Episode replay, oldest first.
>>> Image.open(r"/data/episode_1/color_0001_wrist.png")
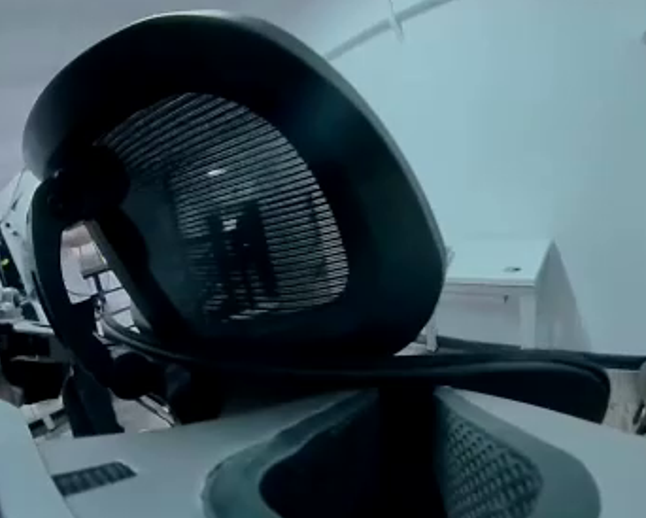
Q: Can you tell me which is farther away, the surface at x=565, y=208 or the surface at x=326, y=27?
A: The surface at x=326, y=27.
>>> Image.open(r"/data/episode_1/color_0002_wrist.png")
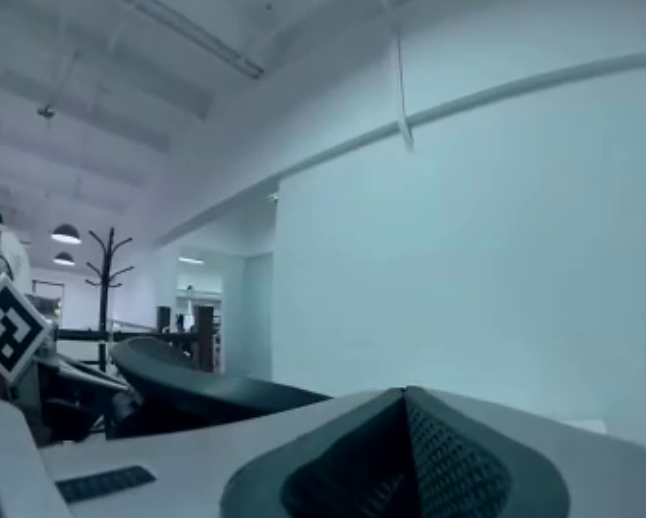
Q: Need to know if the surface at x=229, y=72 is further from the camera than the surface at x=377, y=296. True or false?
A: True.
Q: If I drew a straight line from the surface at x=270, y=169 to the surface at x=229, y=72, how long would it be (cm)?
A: 166.7 cm.
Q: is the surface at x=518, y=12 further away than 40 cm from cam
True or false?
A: True.
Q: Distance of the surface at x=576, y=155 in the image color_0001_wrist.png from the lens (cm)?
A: 91.8 cm.
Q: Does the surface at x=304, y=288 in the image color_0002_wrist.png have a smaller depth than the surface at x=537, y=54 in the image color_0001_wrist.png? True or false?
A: False.
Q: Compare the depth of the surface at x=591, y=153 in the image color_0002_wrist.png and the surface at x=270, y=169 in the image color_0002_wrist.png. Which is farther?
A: The surface at x=270, y=169 in the image color_0002_wrist.png.
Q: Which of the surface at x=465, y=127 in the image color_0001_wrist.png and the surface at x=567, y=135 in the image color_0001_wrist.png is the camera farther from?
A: The surface at x=465, y=127 in the image color_0001_wrist.png.
